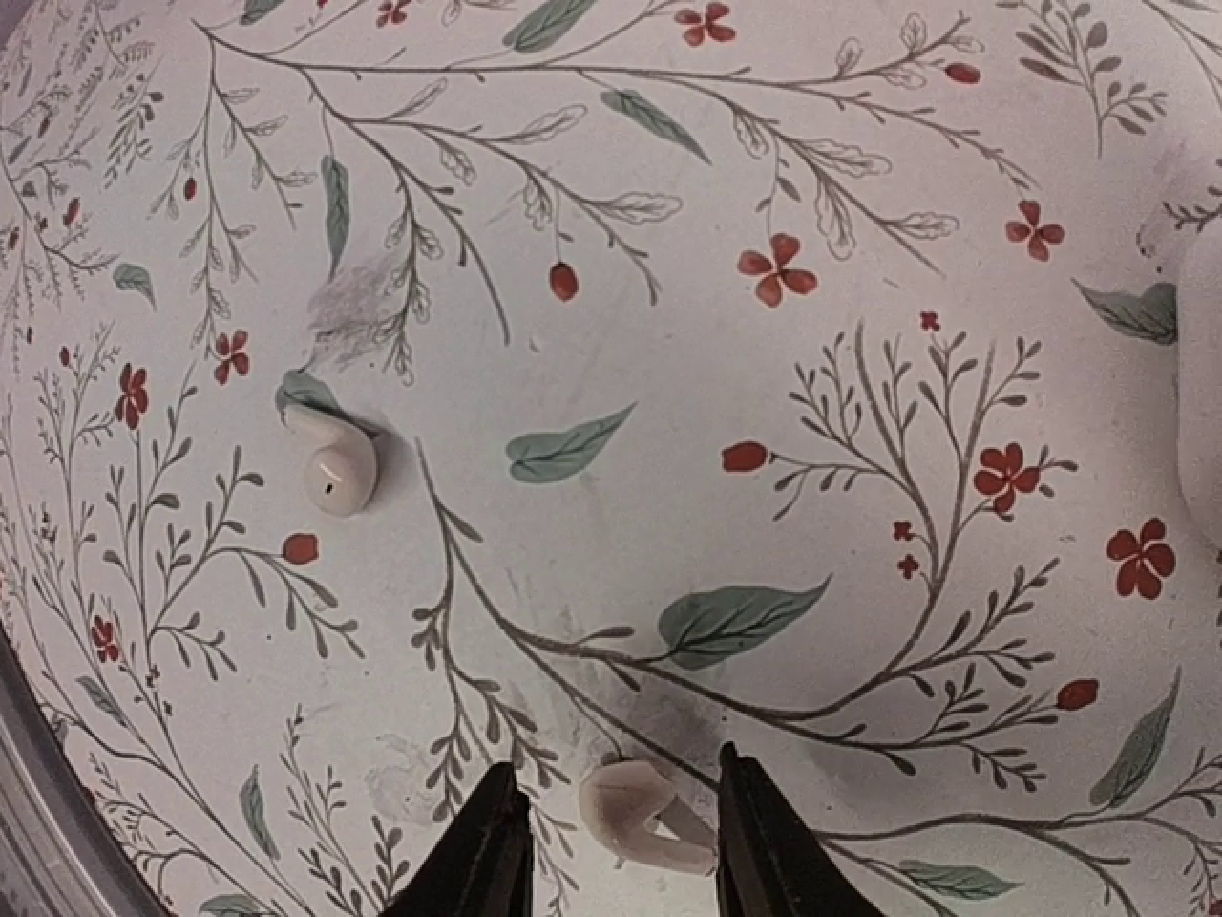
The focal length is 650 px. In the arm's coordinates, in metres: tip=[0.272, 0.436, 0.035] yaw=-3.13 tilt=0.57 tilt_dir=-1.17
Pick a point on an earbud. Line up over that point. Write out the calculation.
Earbud: pixel (340, 472)
Going straight down, the gripper lands at: (651, 736)
Offset right in the picture: about -0.059 m
Offset up in the picture: about 0.053 m
Picture right, in the arm's axes = (cos(yaw), sin(yaw)) = (cos(-3.13), sin(-3.13)) = (-1.000, -0.012)
Picture up, in the arm's axes = (-sin(yaw), cos(yaw)) = (0.012, -1.000)
Move = offset right * picture right + offset up * picture up = -0.059 * (-1.000, -0.012) + 0.053 * (0.012, -1.000) = (0.060, -0.052) m
Target = tip + move = (0.272, 0.436) + (0.060, -0.052) = (0.332, 0.384) m
Length of the move = sqrt(0.060^2 + (-0.052)^2) = 0.079 m
Lined up before the move (within 0.02 m)? 0.079 >= 0.02, so no
